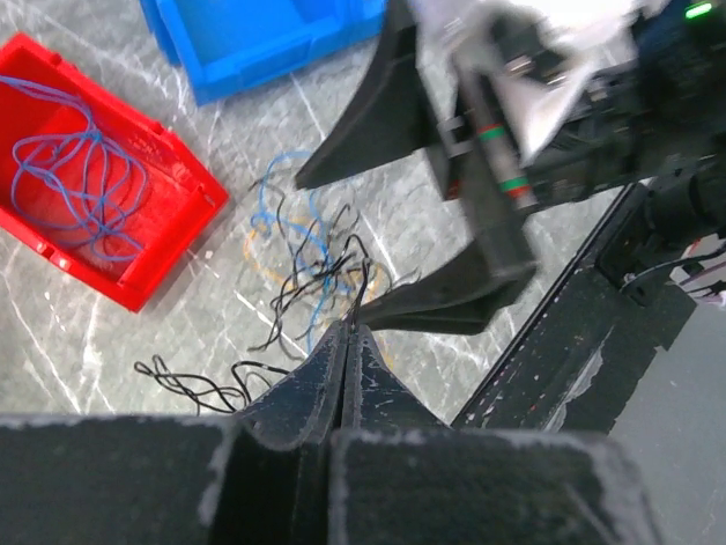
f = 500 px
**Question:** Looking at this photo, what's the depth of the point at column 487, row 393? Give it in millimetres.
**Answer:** about 448 mm

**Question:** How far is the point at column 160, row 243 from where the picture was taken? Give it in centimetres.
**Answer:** about 38.1 cm

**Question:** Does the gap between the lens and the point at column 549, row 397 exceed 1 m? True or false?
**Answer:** false

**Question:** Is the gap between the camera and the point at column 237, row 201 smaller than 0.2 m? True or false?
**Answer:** false

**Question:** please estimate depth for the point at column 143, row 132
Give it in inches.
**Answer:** about 14.6 in

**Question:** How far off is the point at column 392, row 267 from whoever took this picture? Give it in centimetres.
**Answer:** about 45.8 cm

